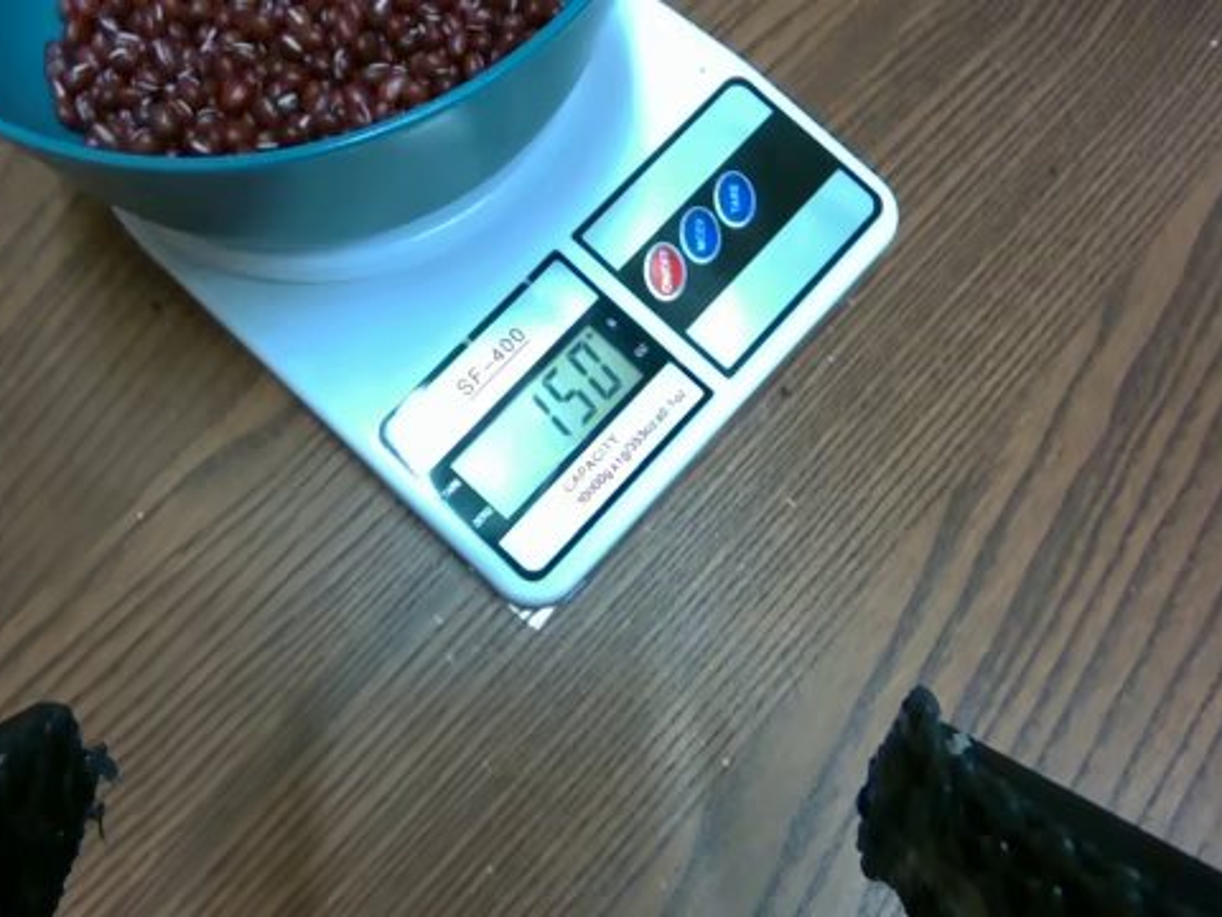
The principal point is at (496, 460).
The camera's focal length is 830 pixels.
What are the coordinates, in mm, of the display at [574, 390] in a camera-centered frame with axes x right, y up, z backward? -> [20, 18, -212]
